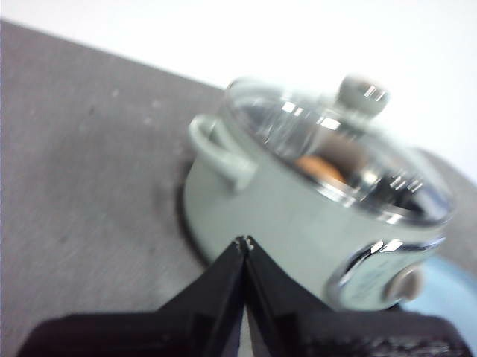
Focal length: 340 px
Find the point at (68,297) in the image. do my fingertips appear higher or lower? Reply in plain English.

In the image, the fingertips appear higher than the point at (68,297).

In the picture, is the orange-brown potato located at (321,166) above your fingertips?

Yes.

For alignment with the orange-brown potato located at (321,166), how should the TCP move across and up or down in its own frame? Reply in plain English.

To line the gripper up with the orange-brown potato located at (321,166) in its own frame, it should move 8.1 cm to the right and 4.0 cm down.

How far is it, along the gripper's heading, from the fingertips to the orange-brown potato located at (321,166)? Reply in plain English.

The orange-brown potato located at (321,166) is 22.2 cm ahead.

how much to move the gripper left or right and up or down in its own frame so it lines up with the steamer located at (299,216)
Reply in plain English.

The sideways and vertical offset from the gripper's axis to the steamer located at (299,216) is 4.0 cm to the right and 3.9 cm down.

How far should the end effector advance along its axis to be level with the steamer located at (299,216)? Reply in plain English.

Around 10.5 cm forward.

